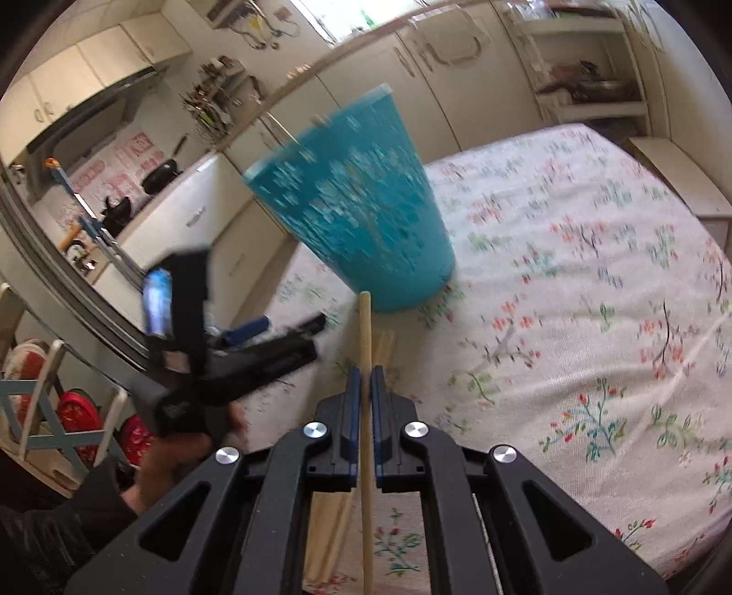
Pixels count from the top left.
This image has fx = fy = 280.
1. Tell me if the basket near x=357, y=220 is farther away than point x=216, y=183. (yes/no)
No
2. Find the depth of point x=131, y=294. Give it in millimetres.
Maybe 867 millimetres.
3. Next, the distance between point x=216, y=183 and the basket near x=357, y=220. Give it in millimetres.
1409 millimetres
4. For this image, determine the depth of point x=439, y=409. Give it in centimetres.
Close to 16.4 centimetres.
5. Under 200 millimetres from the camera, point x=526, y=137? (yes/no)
No
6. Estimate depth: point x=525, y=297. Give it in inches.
The camera is 7.1 inches from point x=525, y=297.
